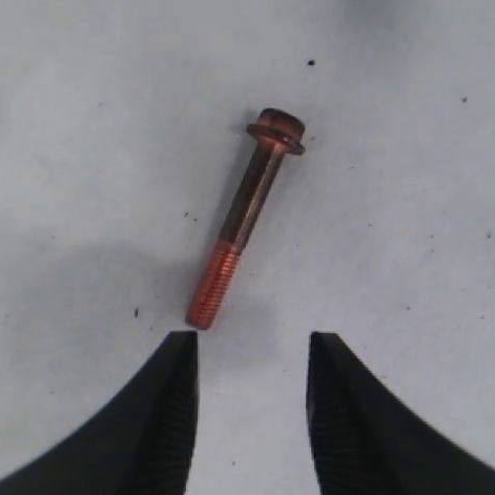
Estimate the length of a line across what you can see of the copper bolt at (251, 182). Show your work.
True size ≈ 6.4 cm
Edge pixels: (196, 288), (288, 114)
Apparent size = √((288 − 196)² + (288 − 114)²) = 197 px
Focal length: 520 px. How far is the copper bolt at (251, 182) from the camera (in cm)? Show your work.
Distance = focal length × true size / apparent size = 520 × 6.4 / 197 = 16.9 cm
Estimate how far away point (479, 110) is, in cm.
18.6
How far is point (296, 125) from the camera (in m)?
0.17
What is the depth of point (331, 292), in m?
0.18
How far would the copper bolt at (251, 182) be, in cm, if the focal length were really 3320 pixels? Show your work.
Distance = focal length × true size / apparent size = 3320 × 6.4 / 197 = 107.9 cm
